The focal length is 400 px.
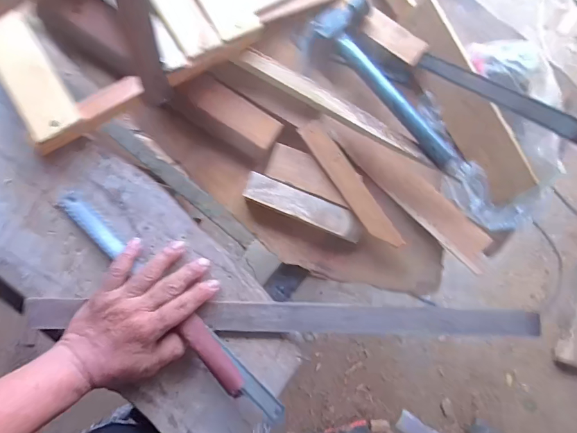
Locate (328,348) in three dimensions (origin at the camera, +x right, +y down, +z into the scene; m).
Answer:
(0.119, 0.393, 1.198)

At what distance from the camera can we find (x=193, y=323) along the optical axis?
0.393 m

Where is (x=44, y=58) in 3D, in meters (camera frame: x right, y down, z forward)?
(-0.243, -0.157, 0.400)

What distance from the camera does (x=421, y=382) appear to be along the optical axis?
125.1 centimetres

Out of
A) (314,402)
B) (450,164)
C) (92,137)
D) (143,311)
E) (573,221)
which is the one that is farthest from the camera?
(573,221)

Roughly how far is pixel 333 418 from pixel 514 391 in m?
0.594

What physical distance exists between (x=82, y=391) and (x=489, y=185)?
0.513 meters

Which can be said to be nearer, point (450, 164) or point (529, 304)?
point (450, 164)

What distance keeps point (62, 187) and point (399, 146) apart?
364 mm

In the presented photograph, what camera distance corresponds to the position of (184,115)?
475 mm

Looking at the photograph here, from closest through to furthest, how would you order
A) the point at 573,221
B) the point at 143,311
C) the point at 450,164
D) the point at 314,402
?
the point at 143,311 < the point at 450,164 < the point at 314,402 < the point at 573,221

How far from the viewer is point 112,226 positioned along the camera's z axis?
1.342 ft

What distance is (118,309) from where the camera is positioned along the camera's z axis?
1.213ft

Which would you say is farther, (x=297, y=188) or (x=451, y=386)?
(x=451, y=386)

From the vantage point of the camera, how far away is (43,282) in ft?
1.327

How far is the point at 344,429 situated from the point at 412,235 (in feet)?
3.038

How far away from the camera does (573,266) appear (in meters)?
1.312

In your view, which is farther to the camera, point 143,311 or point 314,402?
point 314,402

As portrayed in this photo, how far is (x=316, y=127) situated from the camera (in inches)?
18.88

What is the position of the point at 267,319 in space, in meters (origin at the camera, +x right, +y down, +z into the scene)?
(-0.022, 0.107, 0.419)

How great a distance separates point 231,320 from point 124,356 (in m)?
0.104

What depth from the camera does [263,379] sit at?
41.7 cm

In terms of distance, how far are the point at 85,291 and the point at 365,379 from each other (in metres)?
1.013
